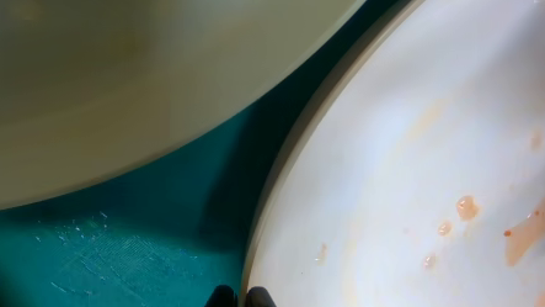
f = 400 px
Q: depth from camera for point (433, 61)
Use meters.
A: 0.103
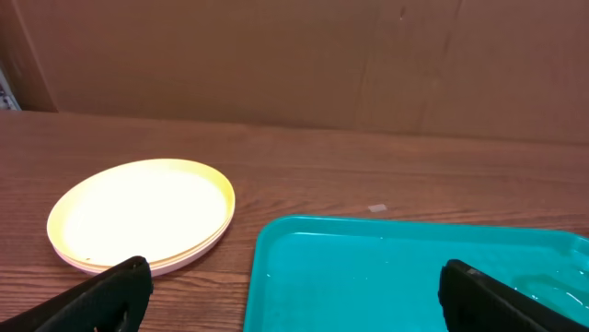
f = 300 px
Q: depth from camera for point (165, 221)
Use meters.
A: 0.331
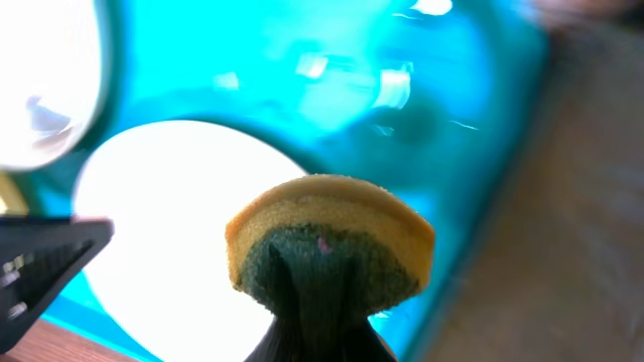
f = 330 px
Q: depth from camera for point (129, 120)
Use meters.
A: 0.194
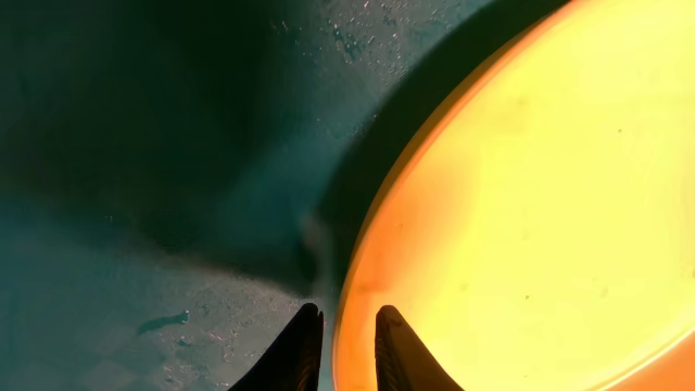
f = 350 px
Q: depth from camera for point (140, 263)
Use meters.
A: 0.088
